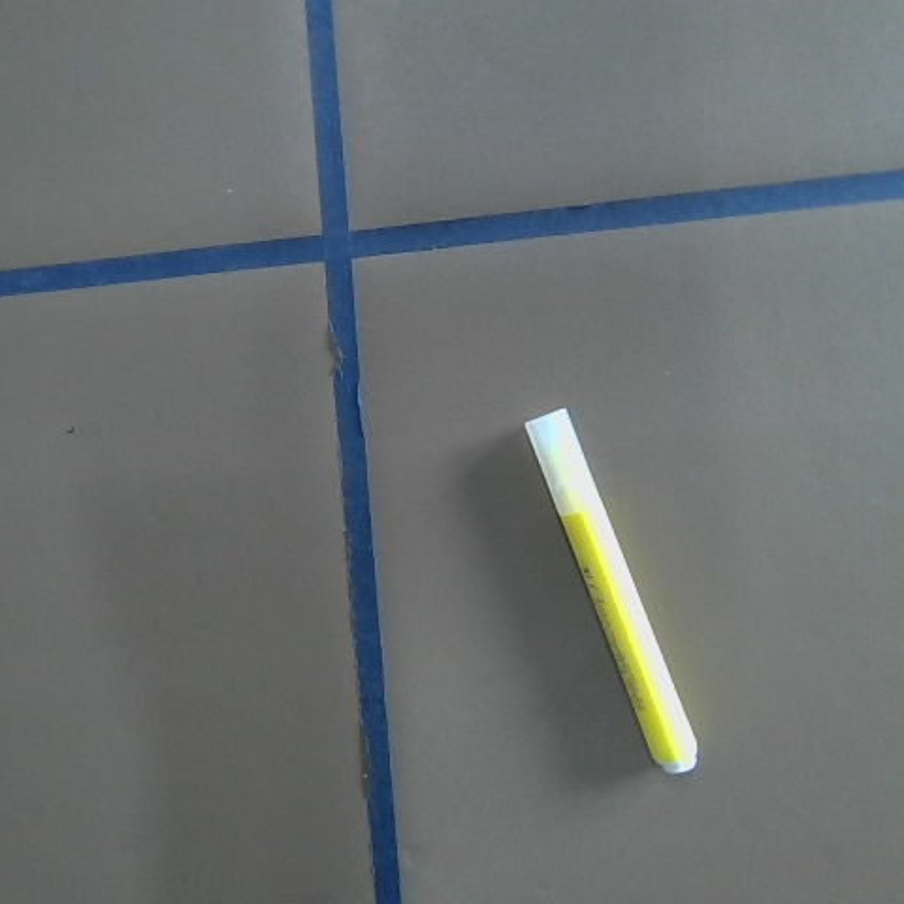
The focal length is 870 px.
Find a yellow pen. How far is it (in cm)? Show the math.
Pixel: (667, 733)
Opposite edges: (544, 417), (683, 771)
Apparent size = √((683 − 544)² + (771 − 417)²) = 380 px
Physical size ≈ 13.4 cm
Distance = focal length × physical size / apparent size = 870 × 13.4 / 380 = 30.7 cm
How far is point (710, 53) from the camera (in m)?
0.311
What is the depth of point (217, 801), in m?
0.333
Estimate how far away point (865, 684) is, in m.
0.307
